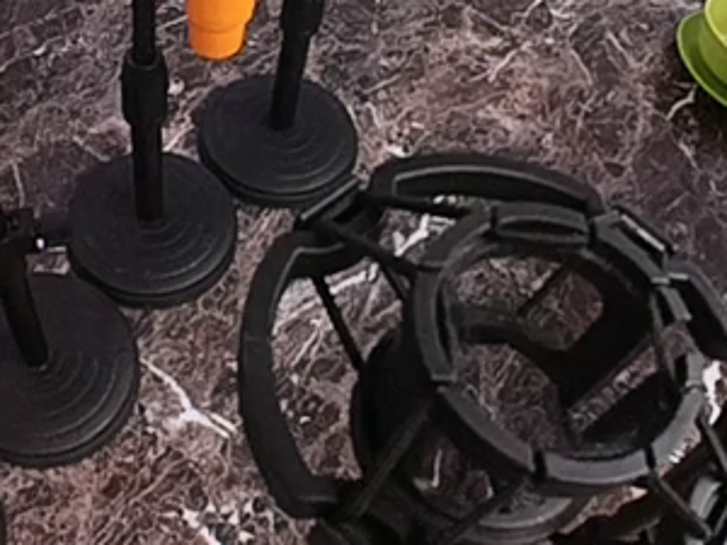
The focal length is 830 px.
Find the distance between the surface at (x=321, y=376) and the camera. 48.0 centimetres
Does the surface at (x=185, y=93) appear deeper in the image than the surface at (x=500, y=37)? no
Estimate depth: the surface at (x=243, y=175). 52.5 centimetres
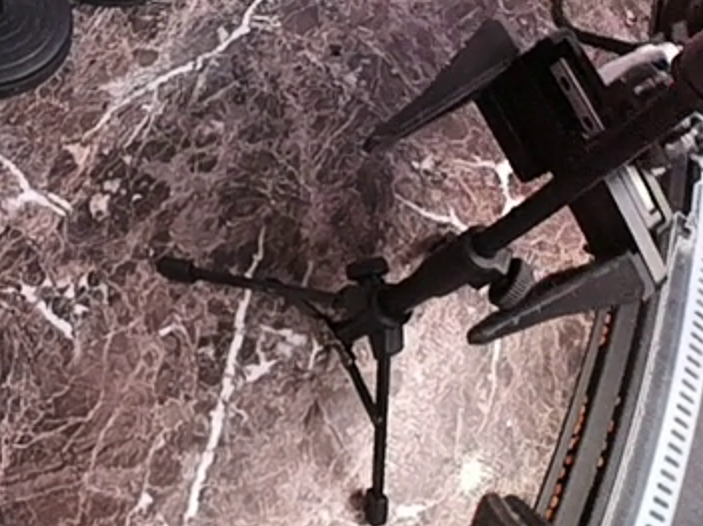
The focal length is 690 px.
Find the distance between the surface at (x=579, y=463) and the camera. 44.5 centimetres
Does the surface at (x=583, y=141) appear deeper in the image than the surface at (x=37, y=107)? no
Estimate depth: the surface at (x=583, y=251). 51.0 centimetres
